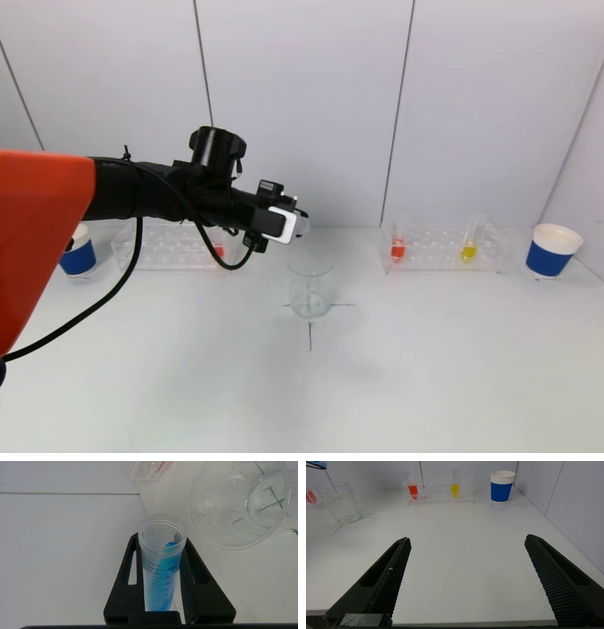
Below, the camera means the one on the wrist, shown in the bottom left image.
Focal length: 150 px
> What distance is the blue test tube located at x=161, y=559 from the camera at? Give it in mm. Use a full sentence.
From the viewpoint of this photo, the blue test tube located at x=161, y=559 is 102 mm away.
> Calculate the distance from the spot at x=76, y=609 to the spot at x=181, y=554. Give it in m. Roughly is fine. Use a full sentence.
The spot at x=76, y=609 and the spot at x=181, y=554 are 0.26 m apart.
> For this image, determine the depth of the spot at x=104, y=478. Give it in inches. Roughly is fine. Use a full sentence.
The depth of the spot at x=104, y=478 is 16 in.
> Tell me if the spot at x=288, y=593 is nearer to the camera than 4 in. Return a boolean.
False
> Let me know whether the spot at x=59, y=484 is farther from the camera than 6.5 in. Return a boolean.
True
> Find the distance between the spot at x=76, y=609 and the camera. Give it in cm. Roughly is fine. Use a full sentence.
The z-distance from the camera to the spot at x=76, y=609 is 28 cm.
